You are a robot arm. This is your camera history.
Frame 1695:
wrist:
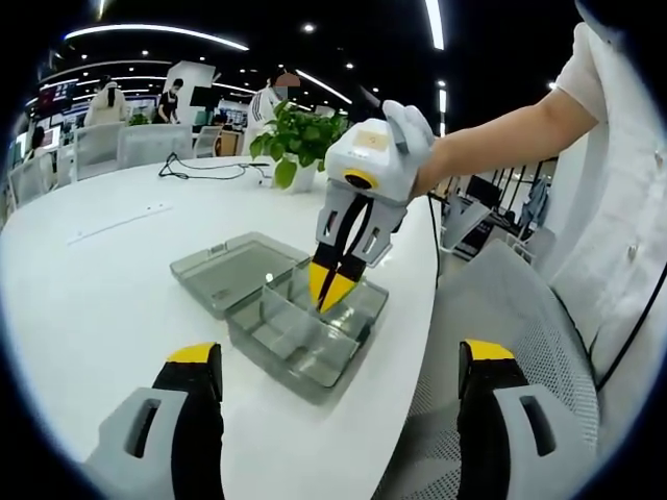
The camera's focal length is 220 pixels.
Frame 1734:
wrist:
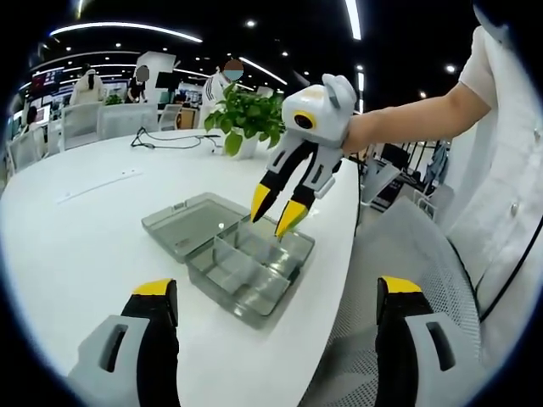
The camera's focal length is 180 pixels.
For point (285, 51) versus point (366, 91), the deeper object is point (366, 91).
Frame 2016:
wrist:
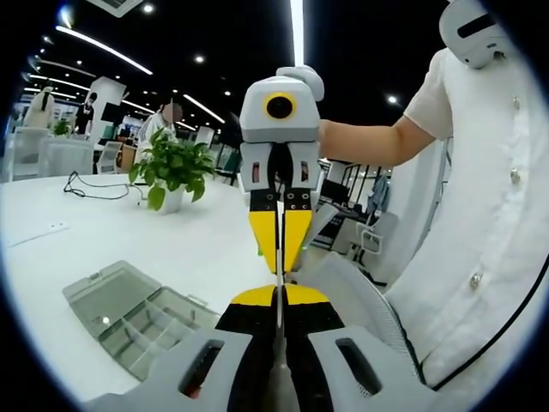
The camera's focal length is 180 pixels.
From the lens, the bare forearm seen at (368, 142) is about 11.2 in away.
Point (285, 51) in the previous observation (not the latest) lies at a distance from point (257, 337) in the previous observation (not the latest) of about 193.3 in.
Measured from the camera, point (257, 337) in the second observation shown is 6.2 in away.
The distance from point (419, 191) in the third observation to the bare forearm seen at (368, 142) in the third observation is 85.3 in.
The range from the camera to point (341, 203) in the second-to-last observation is 22.8 in.
